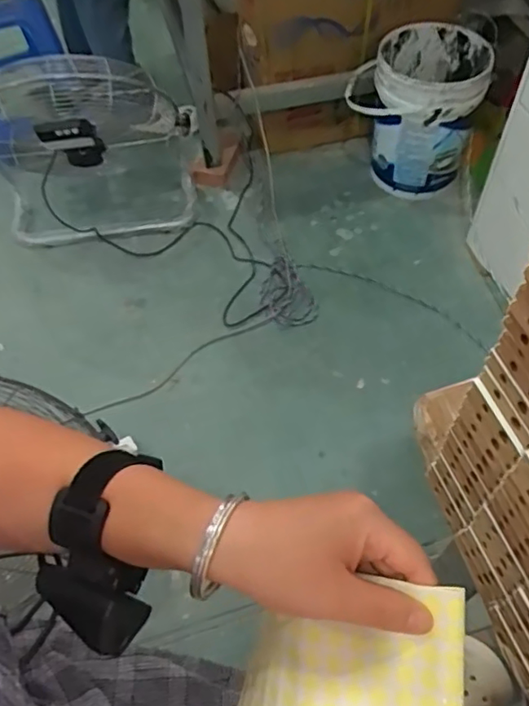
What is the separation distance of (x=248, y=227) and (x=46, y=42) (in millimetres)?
848

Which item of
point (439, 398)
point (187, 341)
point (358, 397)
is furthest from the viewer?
point (187, 341)

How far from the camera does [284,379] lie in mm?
1467

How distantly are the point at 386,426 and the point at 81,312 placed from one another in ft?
2.981

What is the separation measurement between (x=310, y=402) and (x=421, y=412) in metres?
0.961

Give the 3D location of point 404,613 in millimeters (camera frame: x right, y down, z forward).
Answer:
(68, 126, 278)

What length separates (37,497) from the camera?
332 mm

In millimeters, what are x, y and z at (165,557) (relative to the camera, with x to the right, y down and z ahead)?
(-51, 106, 307)

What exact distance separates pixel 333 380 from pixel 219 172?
81.1 cm

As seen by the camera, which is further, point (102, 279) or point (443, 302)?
point (102, 279)

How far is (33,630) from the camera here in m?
0.485

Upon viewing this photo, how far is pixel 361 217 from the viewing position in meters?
1.756

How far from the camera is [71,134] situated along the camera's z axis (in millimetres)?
1434

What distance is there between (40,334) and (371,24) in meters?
1.215

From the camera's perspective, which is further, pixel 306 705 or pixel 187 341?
pixel 187 341

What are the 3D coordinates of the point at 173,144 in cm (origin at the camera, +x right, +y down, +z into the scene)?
(-27.0, -62.0, 181.9)

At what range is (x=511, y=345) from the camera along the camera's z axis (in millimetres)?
280

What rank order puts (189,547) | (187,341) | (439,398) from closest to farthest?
1. (189,547)
2. (439,398)
3. (187,341)

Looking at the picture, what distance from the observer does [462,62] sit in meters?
1.639

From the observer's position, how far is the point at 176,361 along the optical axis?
154.1cm

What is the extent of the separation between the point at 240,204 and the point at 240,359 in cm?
55.4

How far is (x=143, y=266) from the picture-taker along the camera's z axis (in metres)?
1.734
